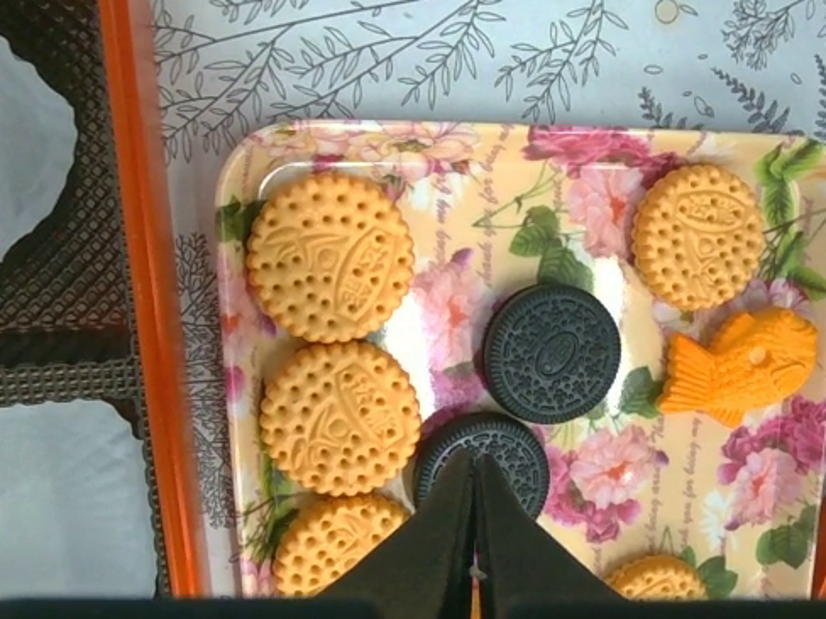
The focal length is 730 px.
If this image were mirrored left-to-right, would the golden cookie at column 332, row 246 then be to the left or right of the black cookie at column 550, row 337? Right
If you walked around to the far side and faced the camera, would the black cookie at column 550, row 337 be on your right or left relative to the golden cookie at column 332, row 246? Left
